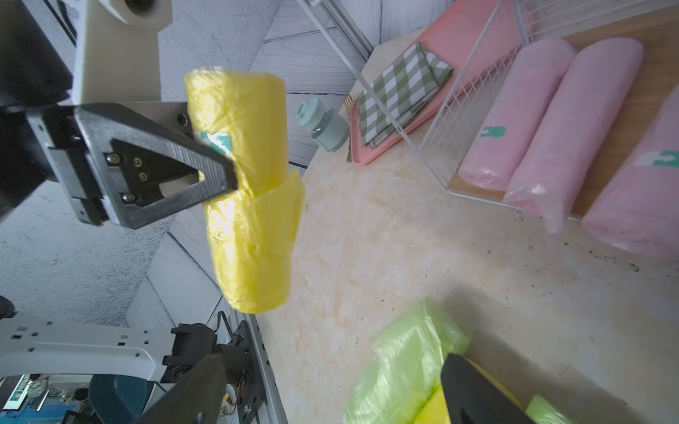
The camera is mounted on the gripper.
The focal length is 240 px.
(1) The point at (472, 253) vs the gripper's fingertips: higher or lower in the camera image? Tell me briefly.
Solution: In the camera image, the point at (472, 253) appears higher than the gripper's fingertips.
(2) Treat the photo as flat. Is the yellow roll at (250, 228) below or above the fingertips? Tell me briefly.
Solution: In the photo, the yellow roll at (250, 228) is above the fingertips.
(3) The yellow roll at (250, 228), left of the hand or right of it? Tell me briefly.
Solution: Going by the photo, left.
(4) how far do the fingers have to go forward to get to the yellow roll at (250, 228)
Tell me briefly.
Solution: Something like 5.7 cm.
